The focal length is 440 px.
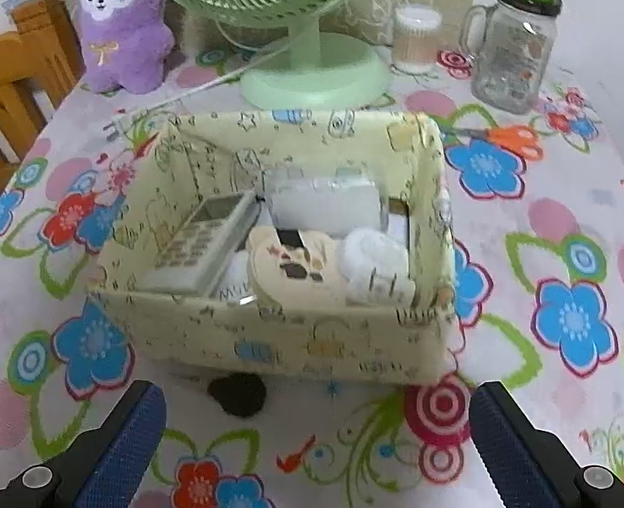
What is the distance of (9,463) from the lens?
9.64 inches

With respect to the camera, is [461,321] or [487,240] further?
[487,240]

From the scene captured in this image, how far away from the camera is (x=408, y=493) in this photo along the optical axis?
23.3 cm

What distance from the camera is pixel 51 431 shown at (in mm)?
262

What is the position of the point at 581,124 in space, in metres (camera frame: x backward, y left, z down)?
(-0.429, -0.319, -0.157)

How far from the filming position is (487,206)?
358 millimetres

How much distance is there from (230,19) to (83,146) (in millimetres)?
231

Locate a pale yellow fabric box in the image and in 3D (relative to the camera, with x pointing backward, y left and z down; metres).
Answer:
(290, 338), at (-0.218, 0.011, 0.043)

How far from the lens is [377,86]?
0.45 metres

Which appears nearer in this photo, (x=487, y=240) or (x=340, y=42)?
(x=487, y=240)

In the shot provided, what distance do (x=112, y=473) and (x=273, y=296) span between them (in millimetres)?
191

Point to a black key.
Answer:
[239,393]

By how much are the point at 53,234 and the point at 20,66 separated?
37.0cm

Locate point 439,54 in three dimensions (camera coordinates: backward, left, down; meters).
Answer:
(-0.517, -0.168, -0.266)

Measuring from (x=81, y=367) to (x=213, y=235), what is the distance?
148 millimetres

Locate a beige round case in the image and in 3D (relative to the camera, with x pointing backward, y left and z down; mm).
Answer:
(294,267), at (-288, 12, 9)

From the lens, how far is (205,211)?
32.5cm

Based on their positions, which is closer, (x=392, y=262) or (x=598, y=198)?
(x=392, y=262)

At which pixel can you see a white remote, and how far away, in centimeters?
[202, 242], 28.2 centimeters

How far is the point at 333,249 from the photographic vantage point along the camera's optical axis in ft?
1.04

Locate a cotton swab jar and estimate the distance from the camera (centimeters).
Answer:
[415, 37], 44.4 centimeters

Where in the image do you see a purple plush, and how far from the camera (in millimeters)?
[122,12], 420 millimeters

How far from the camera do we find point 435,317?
194mm
